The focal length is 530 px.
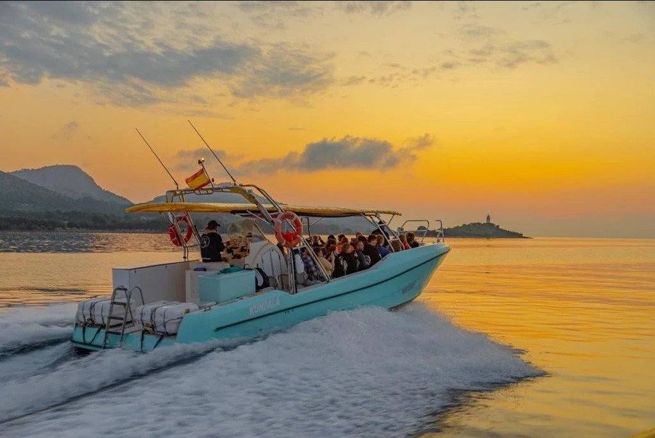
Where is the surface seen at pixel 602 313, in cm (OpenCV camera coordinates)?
(720, 247, 1403)

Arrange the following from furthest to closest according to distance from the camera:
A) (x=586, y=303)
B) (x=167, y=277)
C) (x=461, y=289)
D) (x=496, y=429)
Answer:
(x=461, y=289)
(x=586, y=303)
(x=167, y=277)
(x=496, y=429)

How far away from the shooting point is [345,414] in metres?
5.68

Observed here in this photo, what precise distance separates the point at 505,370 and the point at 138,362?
511cm

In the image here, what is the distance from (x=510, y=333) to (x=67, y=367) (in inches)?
325

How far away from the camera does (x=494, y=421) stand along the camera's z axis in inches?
224

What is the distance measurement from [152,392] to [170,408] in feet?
1.77

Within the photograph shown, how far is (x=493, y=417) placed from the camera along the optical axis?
5.82 metres

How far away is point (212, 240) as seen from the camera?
31.3ft

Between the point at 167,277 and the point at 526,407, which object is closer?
the point at 526,407

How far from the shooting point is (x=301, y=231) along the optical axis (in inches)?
334

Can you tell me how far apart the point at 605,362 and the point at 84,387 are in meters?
7.85

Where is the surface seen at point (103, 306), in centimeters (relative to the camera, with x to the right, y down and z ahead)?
(-331, 129, 790)

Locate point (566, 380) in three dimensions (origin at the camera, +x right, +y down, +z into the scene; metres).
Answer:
(3.38, 2.28, 7.56)

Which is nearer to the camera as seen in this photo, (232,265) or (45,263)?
(232,265)

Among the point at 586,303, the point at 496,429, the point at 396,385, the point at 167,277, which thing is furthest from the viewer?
the point at 586,303

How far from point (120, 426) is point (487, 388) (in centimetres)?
435

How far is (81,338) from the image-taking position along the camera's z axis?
314 inches

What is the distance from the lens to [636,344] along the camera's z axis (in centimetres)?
1023

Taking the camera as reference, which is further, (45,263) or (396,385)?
(45,263)

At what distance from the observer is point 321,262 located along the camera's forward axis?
10.3 metres

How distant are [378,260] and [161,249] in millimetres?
42232

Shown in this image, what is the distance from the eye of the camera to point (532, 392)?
6.85m
